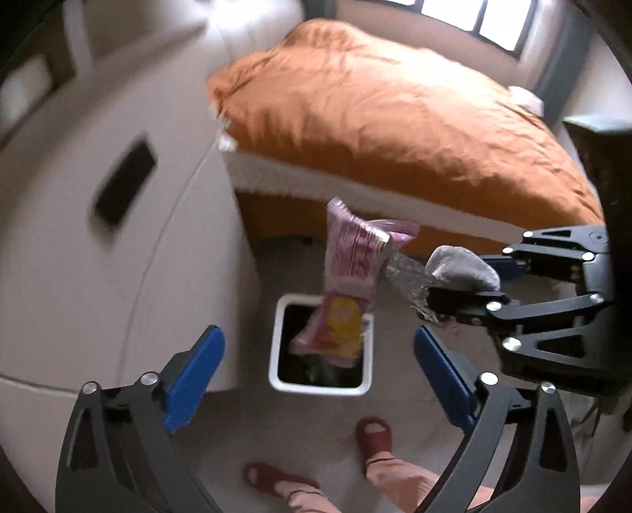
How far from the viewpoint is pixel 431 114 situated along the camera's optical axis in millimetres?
532

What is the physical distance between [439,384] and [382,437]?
71.4 centimetres

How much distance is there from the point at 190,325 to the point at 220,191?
210mm

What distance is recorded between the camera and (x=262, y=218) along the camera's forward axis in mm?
664

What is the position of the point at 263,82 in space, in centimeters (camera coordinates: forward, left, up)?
(51.3, 14.0, 49.0)

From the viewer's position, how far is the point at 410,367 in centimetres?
73.0

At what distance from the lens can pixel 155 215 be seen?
197mm

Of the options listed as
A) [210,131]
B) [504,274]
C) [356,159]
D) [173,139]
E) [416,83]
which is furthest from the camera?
[416,83]

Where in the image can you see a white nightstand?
(99, 245)

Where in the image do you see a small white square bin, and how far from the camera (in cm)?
(321, 385), 45.1 cm

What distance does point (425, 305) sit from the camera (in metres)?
0.12

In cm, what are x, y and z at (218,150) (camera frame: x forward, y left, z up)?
(31.3, 14.4, 16.8)

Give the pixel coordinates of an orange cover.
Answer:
(395,130)

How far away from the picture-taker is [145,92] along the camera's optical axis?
0.13 meters

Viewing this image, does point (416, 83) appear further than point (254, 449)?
Yes

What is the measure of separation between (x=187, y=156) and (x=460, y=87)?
3.898ft

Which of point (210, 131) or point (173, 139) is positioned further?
point (210, 131)

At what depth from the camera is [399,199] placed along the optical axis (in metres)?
0.53

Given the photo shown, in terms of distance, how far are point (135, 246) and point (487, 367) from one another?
108.8 centimetres

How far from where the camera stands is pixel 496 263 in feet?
0.38
